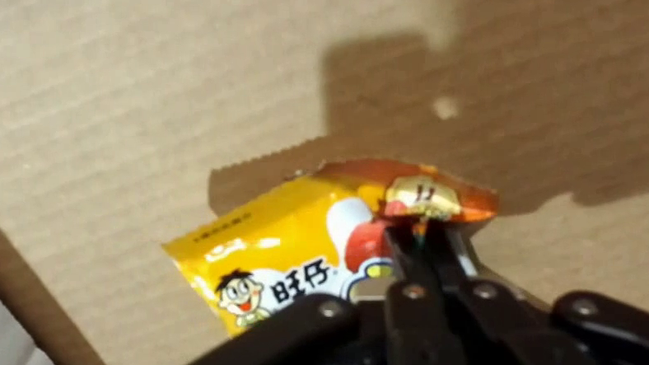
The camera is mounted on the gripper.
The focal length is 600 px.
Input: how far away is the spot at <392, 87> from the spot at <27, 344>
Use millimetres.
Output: approx 138 mm
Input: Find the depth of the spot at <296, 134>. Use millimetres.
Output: 161 mm or so.
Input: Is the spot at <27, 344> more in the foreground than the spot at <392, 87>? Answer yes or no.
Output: no
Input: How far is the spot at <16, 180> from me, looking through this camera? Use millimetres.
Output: I'd estimate 164 mm.
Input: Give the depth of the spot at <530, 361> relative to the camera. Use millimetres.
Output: That's 97 mm.
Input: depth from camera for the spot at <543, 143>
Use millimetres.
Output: Close to 166 mm.
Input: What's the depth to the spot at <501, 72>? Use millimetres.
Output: 155 mm from the camera.
